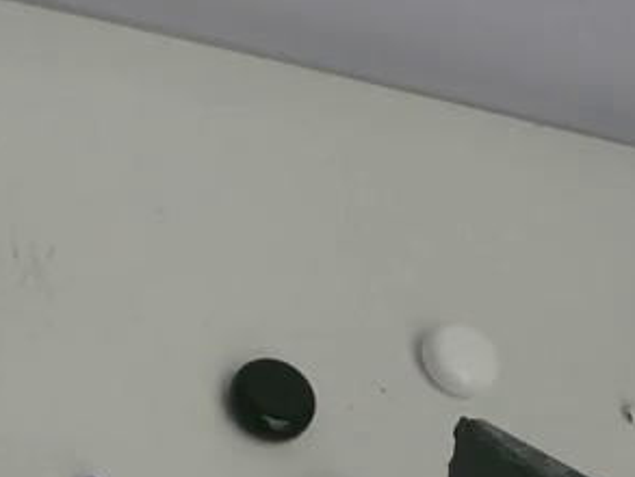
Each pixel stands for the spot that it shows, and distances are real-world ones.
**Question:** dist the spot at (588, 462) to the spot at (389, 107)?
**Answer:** Approx. 12.2 inches

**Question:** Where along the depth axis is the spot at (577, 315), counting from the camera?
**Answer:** Approx. 25.0 inches

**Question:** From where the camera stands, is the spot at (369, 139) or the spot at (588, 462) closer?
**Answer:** The spot at (588, 462)

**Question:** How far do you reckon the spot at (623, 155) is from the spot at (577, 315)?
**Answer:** Approx. 8.8 inches

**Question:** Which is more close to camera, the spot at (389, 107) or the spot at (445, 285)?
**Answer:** The spot at (445, 285)

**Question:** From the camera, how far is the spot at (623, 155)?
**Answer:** Approx. 31.5 inches

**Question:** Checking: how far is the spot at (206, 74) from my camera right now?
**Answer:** Approx. 24.9 inches

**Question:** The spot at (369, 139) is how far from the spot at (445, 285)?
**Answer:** Approx. 5.3 inches

